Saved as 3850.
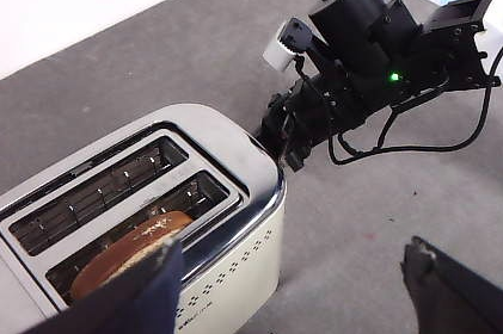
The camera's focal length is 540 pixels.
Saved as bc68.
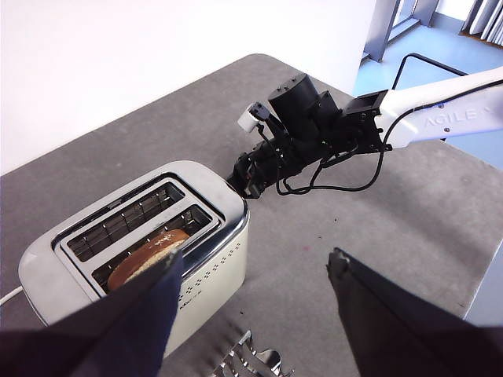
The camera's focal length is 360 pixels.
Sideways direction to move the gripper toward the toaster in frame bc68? Left.
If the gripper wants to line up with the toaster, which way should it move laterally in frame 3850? Left.
